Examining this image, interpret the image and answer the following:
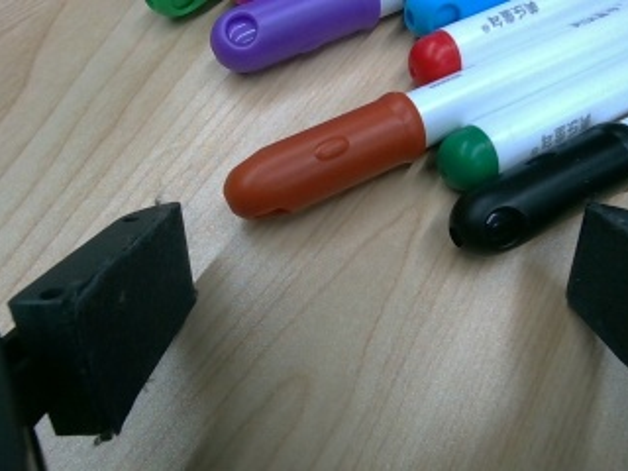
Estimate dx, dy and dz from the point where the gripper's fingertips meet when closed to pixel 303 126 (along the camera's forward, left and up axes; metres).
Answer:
(0.005, 0.022, 0.036)

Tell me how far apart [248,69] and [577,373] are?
0.358 feet

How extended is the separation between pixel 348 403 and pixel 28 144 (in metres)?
0.107

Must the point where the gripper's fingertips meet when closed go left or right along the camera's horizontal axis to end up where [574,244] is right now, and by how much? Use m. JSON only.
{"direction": "right", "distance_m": 0.043}

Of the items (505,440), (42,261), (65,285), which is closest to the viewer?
(65,285)

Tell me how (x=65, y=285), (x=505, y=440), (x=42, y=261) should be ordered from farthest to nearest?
(x=42, y=261)
(x=505, y=440)
(x=65, y=285)

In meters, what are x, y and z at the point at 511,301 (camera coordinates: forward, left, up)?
(0.094, -0.045, -0.015)

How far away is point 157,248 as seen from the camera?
0.251ft

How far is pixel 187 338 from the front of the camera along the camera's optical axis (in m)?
0.095

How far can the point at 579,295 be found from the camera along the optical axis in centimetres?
8.4

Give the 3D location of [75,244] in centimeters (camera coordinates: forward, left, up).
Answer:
(10.6, 5.6, -0.2)

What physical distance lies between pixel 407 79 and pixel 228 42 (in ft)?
0.164

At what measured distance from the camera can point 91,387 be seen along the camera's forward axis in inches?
2.37

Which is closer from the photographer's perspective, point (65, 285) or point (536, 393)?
point (65, 285)

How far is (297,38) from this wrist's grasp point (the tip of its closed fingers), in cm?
6.5

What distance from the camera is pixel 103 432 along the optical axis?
0.208 ft

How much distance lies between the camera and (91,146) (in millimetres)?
118

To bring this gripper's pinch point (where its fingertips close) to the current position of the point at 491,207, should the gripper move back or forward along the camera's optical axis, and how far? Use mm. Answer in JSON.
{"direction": "back", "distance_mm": 25}

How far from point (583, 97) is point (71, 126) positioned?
0.437ft

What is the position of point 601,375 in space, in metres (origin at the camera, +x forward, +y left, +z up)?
(0.086, -0.062, -0.030)

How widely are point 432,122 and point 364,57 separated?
39 mm

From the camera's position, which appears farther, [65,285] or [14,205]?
[14,205]

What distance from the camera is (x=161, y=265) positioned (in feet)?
0.256

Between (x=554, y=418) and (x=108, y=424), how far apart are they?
0.082 m

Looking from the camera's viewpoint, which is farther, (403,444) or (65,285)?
(403,444)

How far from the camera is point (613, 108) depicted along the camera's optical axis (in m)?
0.098

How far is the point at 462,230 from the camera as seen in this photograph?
88 millimetres
